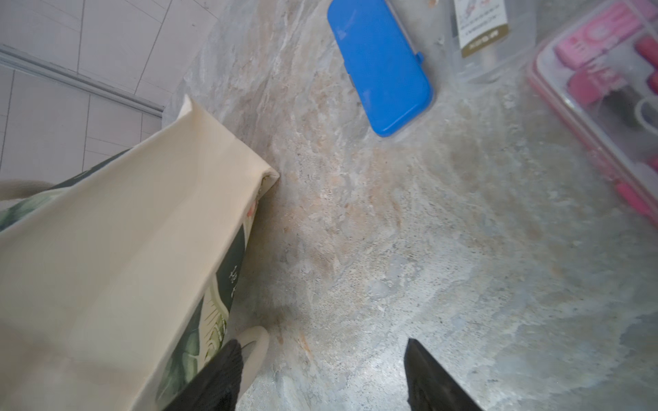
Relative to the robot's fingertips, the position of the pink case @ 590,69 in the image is higher.
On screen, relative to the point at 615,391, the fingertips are higher.
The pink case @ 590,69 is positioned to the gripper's right.
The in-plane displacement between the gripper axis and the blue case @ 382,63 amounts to 2.0 inches to the right and 4.3 inches up.
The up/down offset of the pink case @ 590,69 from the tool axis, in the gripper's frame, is 3.9 inches up.
